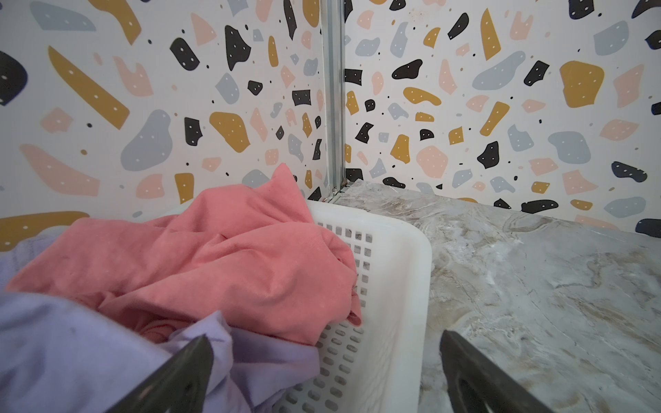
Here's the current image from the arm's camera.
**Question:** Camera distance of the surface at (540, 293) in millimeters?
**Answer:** The estimated depth of the surface at (540, 293) from the camera is 263 millimeters.

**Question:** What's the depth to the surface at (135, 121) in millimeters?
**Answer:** The camera sees the surface at (135, 121) at a depth of 220 millimeters.

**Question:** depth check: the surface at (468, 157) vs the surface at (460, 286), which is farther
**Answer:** When the surface at (468, 157) and the surface at (460, 286) are compared by camera distance, the farther is the surface at (468, 157).

